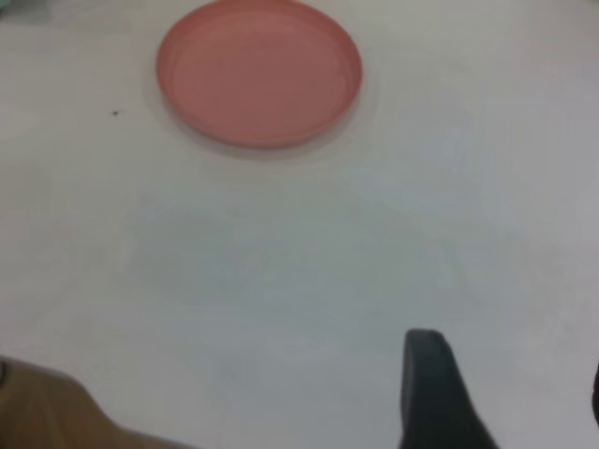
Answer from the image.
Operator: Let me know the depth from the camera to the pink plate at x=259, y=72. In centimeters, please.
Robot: 57.7
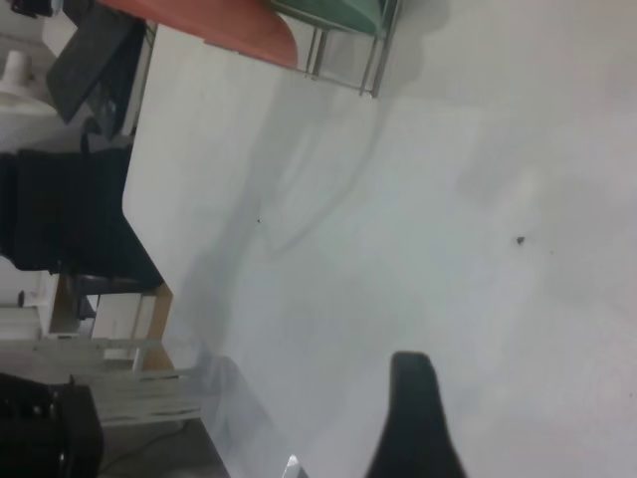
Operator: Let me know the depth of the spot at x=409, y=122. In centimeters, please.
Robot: 39.5
